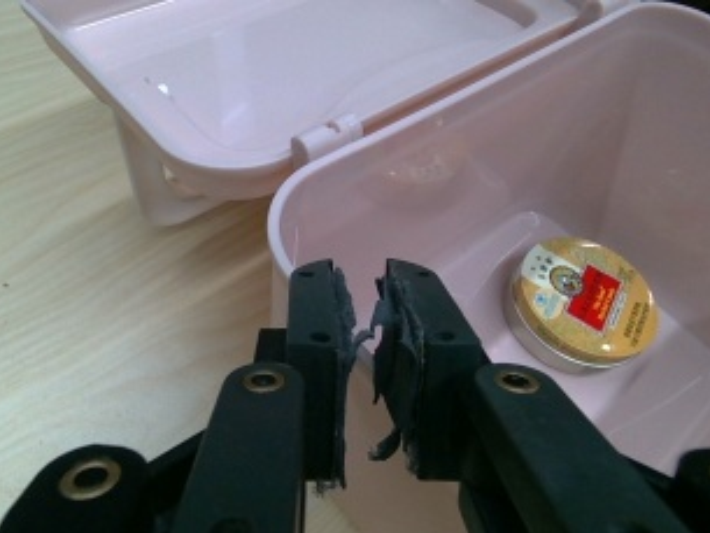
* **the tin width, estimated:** 2.7 inches
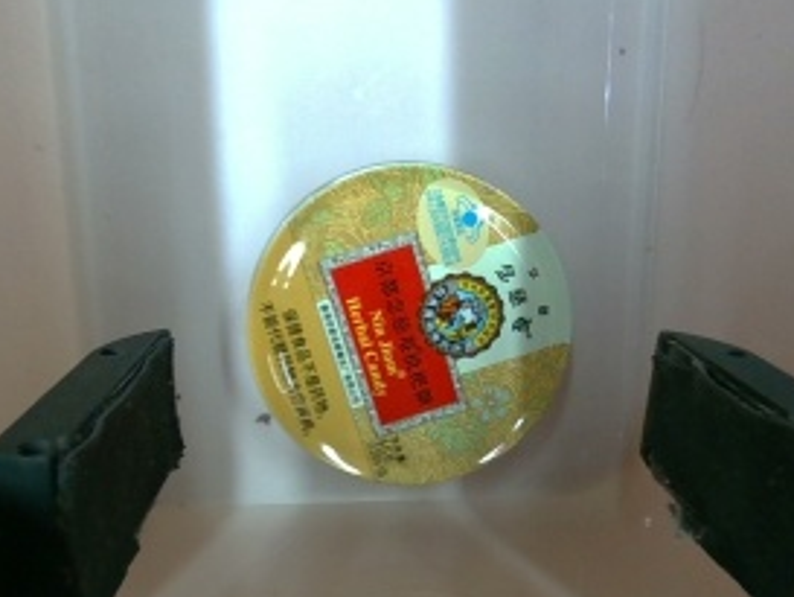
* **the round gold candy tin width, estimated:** 2.7 inches
